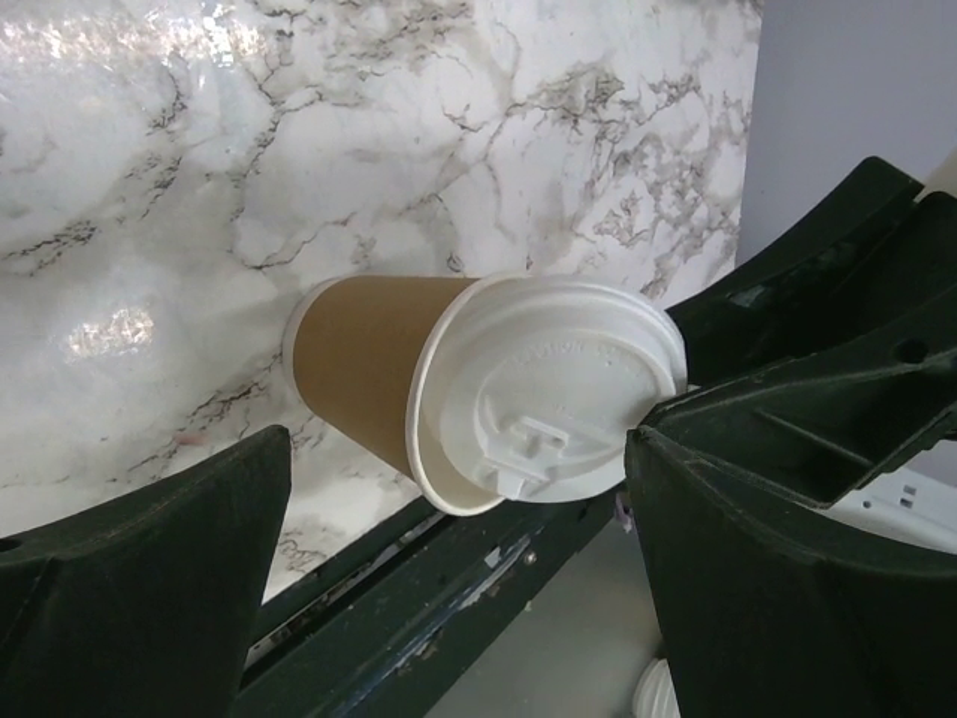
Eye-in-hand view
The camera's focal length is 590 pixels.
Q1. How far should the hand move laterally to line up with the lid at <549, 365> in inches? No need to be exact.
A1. right: 1 inch

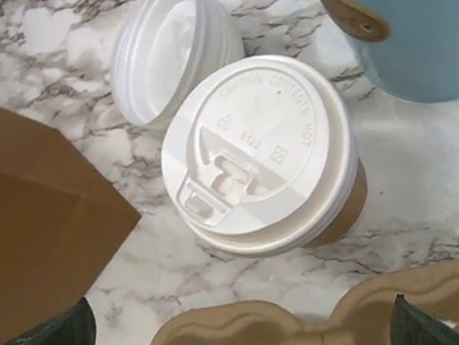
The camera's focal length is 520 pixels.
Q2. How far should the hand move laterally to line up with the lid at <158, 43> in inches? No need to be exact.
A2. left: 2 inches

